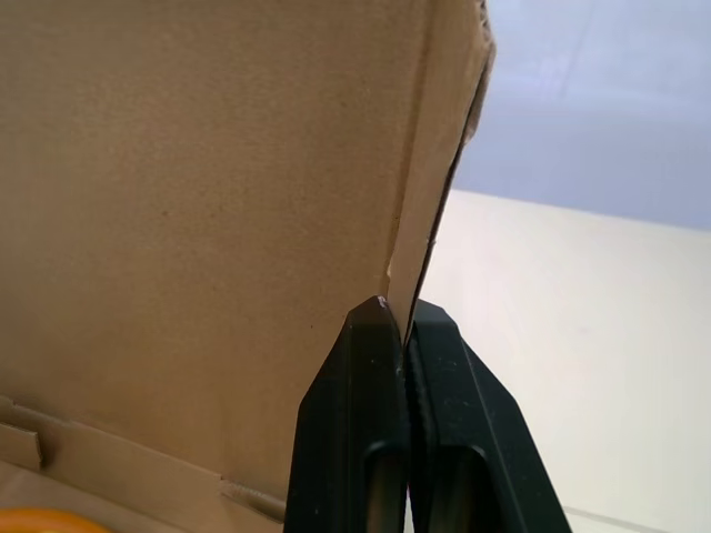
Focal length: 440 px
### How far is the point at (356, 86) from me, looking through this camera, in m? Reply in plain English.
The distance between the lens and the point at (356, 86) is 0.084 metres.

### am i right that the point at (279, 314) is further from camera than the point at (237, 474)
Yes or no?
No

### Please tell me the depth of the point at (228, 469) as seen from the camera. Measure in m. Reply in plain English.
From the viewpoint of this photo, the point at (228, 469) is 0.176 metres away.

### Camera-to-point at (296, 29) range, in m? Reply in plain English.
The camera depth at the point at (296, 29) is 0.082 metres.

### How far apart, point to point, are the point at (356, 86) and the point at (296, 29), in m? Reply in plain English.
The distance from the point at (356, 86) to the point at (296, 29) is 0.015 metres.

### What's the distance to the point at (132, 231) from the camera position, in m? Reply in plain English.
The distance from the camera to the point at (132, 231) is 0.122 metres.

